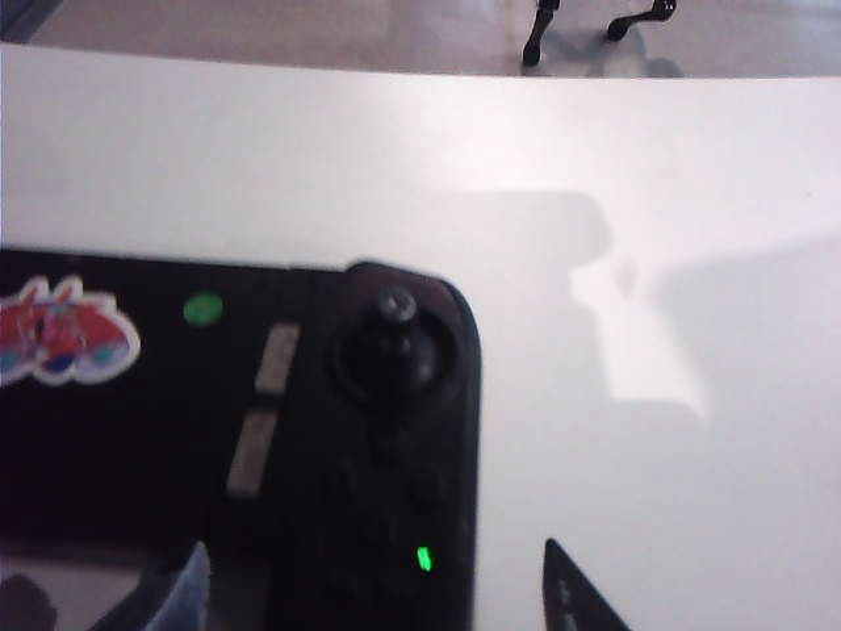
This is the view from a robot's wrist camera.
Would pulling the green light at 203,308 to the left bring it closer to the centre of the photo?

no

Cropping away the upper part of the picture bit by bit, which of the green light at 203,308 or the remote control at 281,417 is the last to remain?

the remote control

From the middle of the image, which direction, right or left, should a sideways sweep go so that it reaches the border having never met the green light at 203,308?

right

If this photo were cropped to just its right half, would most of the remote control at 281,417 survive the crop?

no

